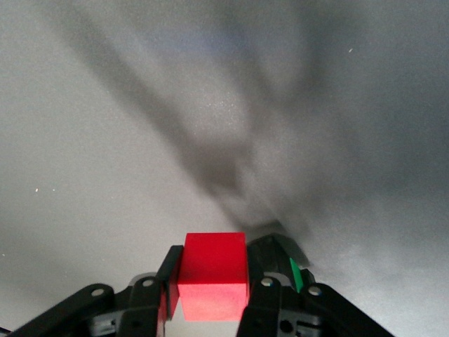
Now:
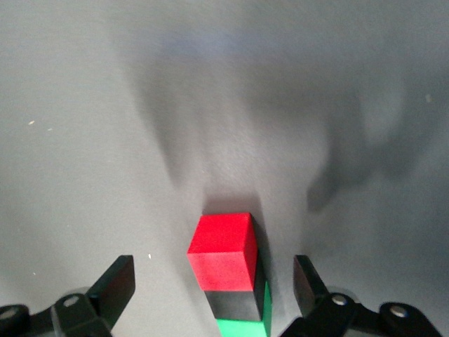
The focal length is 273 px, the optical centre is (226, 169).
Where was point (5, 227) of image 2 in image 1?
[54, 277]
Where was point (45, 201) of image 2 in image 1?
[76, 246]
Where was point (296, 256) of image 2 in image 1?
on the gripper
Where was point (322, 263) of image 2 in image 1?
[323, 216]
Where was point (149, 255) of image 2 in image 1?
hidden
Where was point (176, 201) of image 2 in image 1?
[181, 209]
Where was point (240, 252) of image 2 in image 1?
moved
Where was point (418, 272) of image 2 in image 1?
[408, 194]
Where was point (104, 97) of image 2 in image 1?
[85, 149]
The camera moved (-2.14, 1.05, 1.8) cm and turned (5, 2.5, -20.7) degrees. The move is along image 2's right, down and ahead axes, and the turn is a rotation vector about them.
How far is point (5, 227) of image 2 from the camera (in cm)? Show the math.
Match in image 1: (54, 277)
Lens distortion: small
Corrected for the turn = (54, 277) rotated by (-5, -2.5, 20.7) degrees = (-2, 234)
Disparity in x = -2 - 5 = -7 px, too small to triangulate
Depth by eye ≈ 23.9 cm
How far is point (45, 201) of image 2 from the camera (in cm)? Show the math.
Match in image 1: (76, 246)
Lens distortion: small
Corrected for the turn = (76, 246) rotated by (-5, -2.5, 20.7) degrees = (34, 211)
Disparity in x = 34 - 45 = -11 px
Pixels from centre = 34 - 226 = -192 px
Depth = (focal length · move right - pixels from centre · move ahead) / disparity = (273 · (-2.14) - (-192) · 1.8) / (-11) = (-584.22 - (-345.6)) / (-11) = -238.62 / (-11) = 21.7 cm
